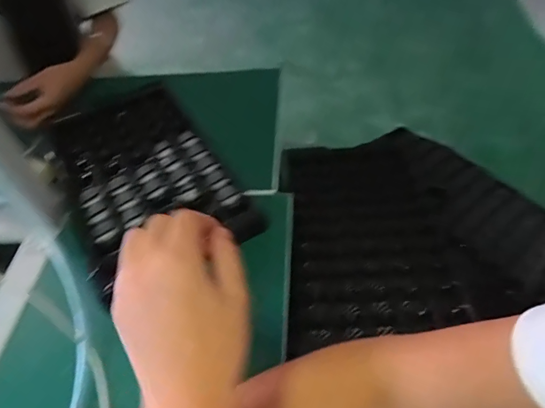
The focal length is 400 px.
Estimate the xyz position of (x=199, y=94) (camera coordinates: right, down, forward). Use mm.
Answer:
(-135, -201, 744)

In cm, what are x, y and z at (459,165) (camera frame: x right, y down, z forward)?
(34.3, -7.0, 74.1)

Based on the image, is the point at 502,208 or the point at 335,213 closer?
the point at 335,213

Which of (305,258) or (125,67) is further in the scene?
(125,67)

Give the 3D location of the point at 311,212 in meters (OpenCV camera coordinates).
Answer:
(0.055, 0.012, 0.580)

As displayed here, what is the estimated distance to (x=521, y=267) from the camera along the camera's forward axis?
0.620 meters

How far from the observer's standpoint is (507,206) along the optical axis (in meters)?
0.689

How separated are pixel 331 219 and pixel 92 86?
0.557m

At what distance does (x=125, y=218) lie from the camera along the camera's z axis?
0.497 m

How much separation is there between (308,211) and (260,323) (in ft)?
0.636

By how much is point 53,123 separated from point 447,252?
24.43 inches

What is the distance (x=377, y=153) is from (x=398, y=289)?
0.850 feet

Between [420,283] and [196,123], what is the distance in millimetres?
499

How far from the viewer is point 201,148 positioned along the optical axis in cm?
58.2

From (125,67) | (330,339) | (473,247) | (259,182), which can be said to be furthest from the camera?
(125,67)

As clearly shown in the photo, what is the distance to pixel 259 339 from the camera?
43.6 centimetres

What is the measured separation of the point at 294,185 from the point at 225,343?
392 millimetres

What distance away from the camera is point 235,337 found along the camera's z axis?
24.3 cm

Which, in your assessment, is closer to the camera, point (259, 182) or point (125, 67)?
point (259, 182)

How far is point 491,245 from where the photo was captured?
2.122ft

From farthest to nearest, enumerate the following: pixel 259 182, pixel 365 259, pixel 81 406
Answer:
pixel 259 182, pixel 365 259, pixel 81 406

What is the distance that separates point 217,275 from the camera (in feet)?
0.837

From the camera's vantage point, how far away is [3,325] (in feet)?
1.412
